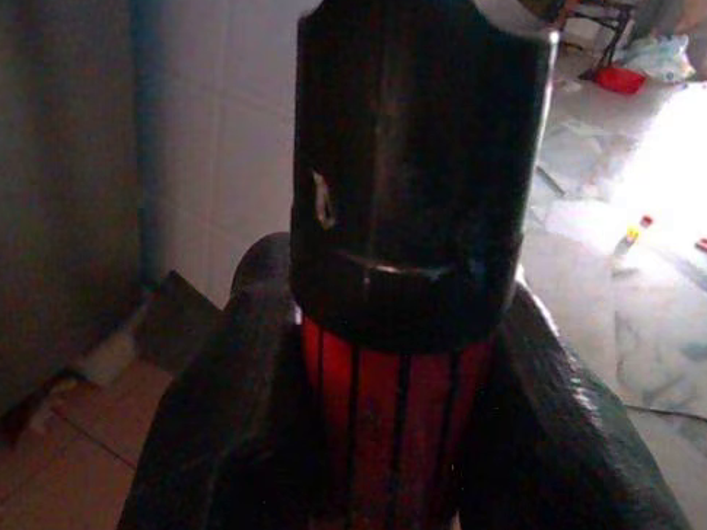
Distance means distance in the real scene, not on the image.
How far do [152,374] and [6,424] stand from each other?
0.702 ft

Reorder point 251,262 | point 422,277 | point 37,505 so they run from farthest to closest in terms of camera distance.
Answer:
point 37,505 → point 251,262 → point 422,277

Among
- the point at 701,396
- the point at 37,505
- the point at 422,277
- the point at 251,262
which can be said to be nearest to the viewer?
the point at 422,277

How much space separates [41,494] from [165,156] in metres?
0.505

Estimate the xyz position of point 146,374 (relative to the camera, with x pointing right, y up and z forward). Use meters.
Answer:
(-0.334, -0.176, 0.951)

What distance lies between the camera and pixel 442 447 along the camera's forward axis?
68mm

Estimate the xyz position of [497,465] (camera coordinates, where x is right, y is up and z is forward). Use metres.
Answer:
(0.015, -0.021, 0.066)

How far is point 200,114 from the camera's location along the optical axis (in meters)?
0.830

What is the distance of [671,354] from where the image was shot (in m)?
1.219

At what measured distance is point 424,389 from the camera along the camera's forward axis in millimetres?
63

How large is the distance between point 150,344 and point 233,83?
1.501ft

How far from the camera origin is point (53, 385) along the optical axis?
90.0 cm

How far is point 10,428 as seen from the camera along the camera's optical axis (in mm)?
845

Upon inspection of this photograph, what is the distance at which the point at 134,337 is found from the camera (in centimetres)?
97.3

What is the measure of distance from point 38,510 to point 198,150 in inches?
21.02

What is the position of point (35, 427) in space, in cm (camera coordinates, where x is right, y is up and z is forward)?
(-46.2, -23.5, 85.3)

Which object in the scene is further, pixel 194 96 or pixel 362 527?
pixel 194 96

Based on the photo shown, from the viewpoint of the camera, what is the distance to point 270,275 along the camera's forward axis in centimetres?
7.8

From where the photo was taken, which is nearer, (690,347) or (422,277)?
(422,277)

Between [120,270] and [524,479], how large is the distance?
91.6cm

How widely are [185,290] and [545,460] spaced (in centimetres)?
98.4

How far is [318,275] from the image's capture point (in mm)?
61

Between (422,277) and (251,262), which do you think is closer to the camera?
(422,277)
